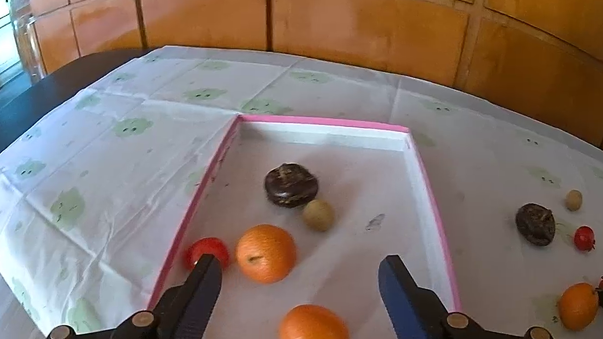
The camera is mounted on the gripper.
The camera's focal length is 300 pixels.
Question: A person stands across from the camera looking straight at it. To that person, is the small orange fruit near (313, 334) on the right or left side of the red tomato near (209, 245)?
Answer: left

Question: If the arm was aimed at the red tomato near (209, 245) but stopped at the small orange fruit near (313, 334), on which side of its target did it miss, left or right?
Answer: right

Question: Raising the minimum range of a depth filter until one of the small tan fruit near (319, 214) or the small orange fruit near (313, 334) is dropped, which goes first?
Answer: the small orange fruit

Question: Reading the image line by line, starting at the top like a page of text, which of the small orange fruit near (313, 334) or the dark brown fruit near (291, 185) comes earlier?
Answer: the dark brown fruit

